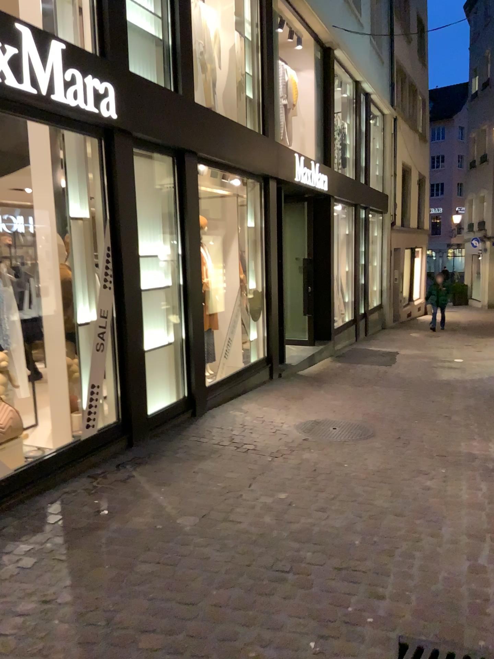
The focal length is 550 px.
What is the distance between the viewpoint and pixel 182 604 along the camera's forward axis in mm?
2328

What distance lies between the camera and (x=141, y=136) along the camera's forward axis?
13.9ft

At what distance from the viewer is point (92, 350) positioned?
4152 millimetres

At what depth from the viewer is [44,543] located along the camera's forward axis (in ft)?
9.30

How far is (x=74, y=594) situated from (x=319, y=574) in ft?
3.62

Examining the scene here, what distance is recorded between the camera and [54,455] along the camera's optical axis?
3.70 m

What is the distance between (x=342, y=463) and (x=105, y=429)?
1795mm

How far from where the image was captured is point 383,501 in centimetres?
333

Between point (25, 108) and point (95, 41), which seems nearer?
point (25, 108)

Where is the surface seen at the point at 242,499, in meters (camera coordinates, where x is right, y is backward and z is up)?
(-0.03, -3.37, -1.09)

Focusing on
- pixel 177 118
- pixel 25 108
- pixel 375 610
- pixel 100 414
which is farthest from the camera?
pixel 177 118

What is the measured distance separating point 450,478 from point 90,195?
3.37 meters

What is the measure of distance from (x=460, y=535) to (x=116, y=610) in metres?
1.79

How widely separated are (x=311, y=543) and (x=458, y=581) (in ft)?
2.35

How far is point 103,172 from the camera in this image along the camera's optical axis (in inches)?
165

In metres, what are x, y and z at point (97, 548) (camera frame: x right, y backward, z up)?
(-0.75, -2.78, -1.15)

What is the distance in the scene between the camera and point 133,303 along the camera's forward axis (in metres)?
4.39

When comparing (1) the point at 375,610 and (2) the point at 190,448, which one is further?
(2) the point at 190,448

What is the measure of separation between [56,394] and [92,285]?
38.6 inches

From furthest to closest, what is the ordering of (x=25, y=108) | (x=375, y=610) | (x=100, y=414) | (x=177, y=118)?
1. (x=177, y=118)
2. (x=100, y=414)
3. (x=25, y=108)
4. (x=375, y=610)

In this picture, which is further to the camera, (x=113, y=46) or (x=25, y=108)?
(x=113, y=46)

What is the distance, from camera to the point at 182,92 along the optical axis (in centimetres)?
478

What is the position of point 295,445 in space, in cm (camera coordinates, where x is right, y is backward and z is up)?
(41, -446, -100)
